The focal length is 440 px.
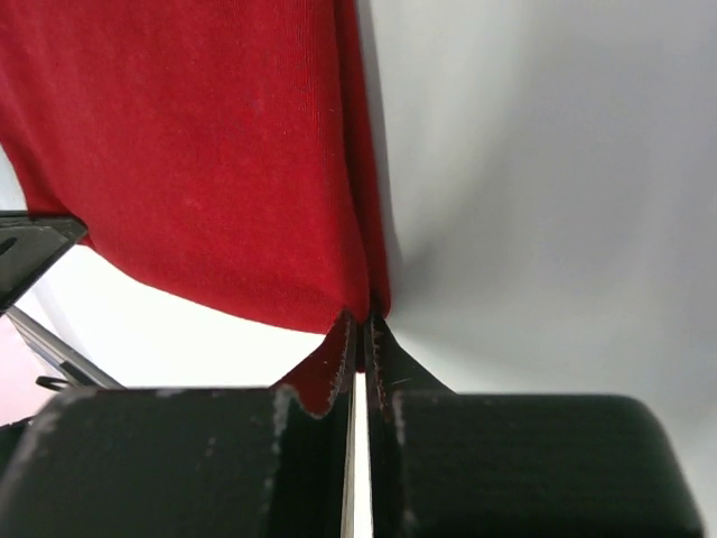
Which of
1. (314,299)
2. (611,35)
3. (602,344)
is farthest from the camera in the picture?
(314,299)

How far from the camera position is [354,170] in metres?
0.144

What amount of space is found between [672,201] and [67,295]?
492 mm

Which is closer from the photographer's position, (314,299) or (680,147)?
(680,147)

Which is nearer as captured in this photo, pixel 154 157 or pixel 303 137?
pixel 303 137

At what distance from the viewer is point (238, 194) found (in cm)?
17.4

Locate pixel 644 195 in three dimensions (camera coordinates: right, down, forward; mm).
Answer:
(68, -18, 99)

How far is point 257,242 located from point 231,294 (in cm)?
4.1

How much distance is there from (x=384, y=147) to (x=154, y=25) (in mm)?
100

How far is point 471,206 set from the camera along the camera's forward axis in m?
0.126

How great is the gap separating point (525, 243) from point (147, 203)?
0.183 metres

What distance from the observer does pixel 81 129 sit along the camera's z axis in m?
0.227

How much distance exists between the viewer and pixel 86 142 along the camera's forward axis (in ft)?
0.752

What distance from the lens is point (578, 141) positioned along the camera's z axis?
0.102 metres

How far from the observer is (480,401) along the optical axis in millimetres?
35

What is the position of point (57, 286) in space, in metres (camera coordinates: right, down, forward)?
(-0.303, 0.013, 0.435)

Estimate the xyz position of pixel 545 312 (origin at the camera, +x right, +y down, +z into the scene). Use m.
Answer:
(0.057, 0.012, 0.129)

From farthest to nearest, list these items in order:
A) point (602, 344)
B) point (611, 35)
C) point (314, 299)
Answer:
point (314, 299) → point (602, 344) → point (611, 35)

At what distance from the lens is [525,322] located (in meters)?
0.134

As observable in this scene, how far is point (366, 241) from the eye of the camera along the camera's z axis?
155 millimetres

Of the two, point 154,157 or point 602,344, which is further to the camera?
point 154,157

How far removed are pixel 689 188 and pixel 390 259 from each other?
0.089 meters

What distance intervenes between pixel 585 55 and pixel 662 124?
2.3 centimetres
